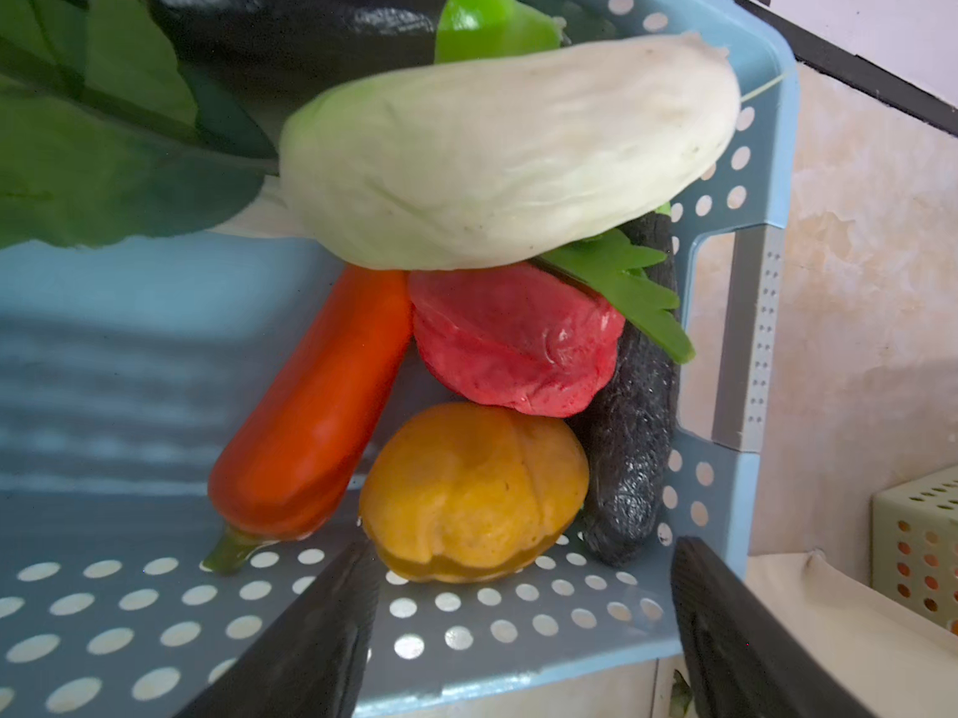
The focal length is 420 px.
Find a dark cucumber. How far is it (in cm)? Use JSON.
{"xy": [629, 438], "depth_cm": 16.9}
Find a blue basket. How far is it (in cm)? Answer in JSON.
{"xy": [500, 672], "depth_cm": 12.2}
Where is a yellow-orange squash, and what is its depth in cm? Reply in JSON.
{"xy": [473, 490], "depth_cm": 13.1}
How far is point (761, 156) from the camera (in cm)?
16.3
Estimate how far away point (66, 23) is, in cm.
8.8
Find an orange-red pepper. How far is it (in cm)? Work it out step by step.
Location: (316, 399)
Endpoints: (265, 394), (360, 457)
Apparent size = sqrt((360 - 265)^2 + (457 - 394)^2) = 114 px
True size ≈ 3.7 cm
Distance = focal length * true size / apparent size = 420 * 3.7 / 114 = 13.6 cm
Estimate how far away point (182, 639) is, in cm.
11.5
